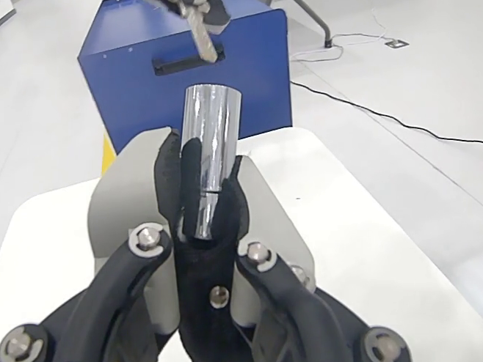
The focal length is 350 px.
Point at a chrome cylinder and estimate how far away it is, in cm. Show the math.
Position in the image: (212, 107)
Edges: (200, 238), (214, 85)
Apparent span = sqrt((214 - 200)**2 + (238 - 85)**2) = 154 px
Physical span ~ 5.1 cm
Depth = focal length * physical span / apparent span = 350 * 5.1 / 154 = 11.6 cm
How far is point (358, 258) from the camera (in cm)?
44.4
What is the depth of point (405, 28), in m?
2.58
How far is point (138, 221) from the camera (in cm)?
9.5
